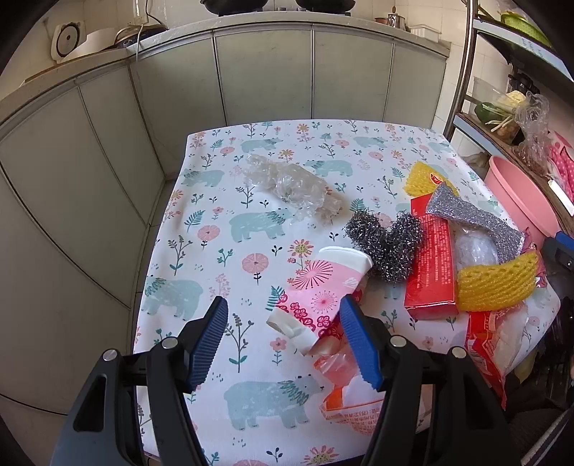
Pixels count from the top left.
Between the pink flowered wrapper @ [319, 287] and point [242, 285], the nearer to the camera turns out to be the pink flowered wrapper @ [319, 287].
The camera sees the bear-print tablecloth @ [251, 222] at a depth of 22.1 centimeters.
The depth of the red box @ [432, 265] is 14.9 centimeters.
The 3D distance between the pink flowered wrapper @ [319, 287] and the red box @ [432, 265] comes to 9.7 centimeters.
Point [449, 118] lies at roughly 51.1 centimeters from the camera.
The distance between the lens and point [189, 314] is 16.1 centimeters.
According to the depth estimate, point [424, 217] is 18.9 centimeters from the camera.
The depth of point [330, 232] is 21.2 centimeters.
